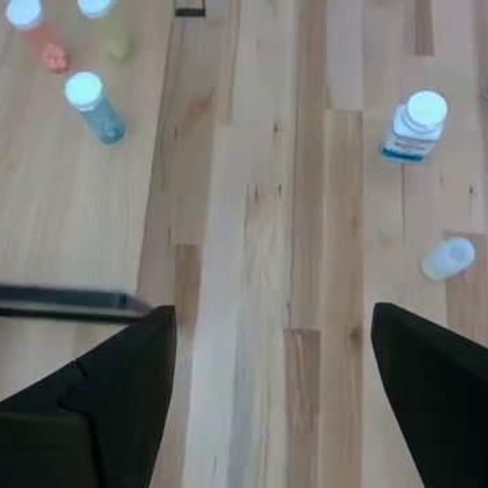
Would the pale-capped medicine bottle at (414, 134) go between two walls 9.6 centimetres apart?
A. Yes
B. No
A.

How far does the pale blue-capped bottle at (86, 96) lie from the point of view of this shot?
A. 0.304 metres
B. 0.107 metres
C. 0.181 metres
A.

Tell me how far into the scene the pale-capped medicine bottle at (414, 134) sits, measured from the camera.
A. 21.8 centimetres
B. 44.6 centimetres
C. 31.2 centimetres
B.

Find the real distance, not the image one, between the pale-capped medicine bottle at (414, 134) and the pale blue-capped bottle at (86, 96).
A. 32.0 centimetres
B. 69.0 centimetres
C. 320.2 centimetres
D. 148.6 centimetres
A.

